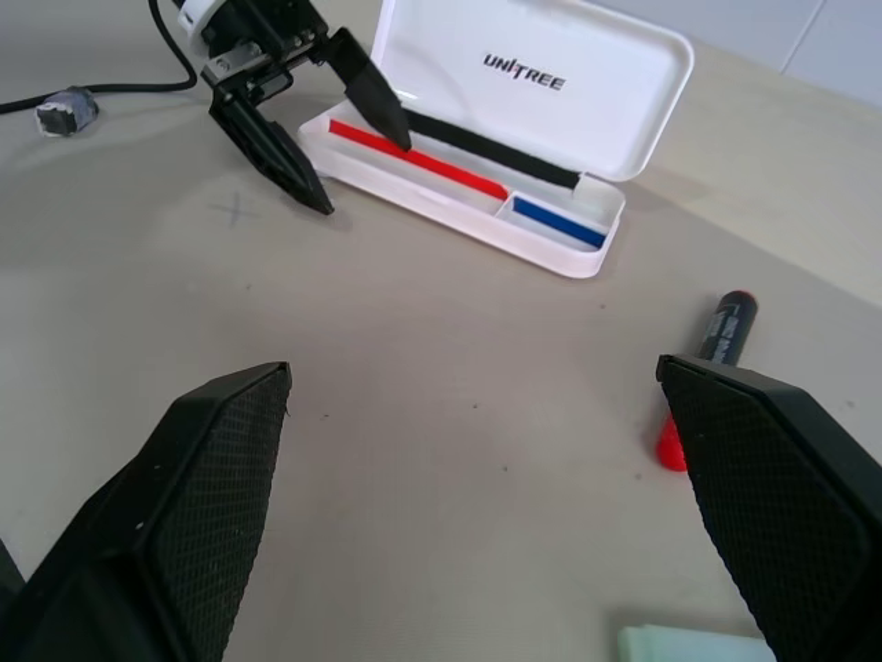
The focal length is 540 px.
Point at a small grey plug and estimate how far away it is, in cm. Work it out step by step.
Pixel: (64, 111)
Endpoints: (38, 126), (93, 99)
Span in the image = √((93 − 38)² + (126 − 99)²) = 61 px
True span ≈ 3.4 cm
Distance = focal length × true span / span in the image = 540 × 3.4 / 61 = 30.1 cm
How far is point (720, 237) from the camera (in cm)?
34.2
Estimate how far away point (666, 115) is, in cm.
30.7
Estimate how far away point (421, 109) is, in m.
0.351
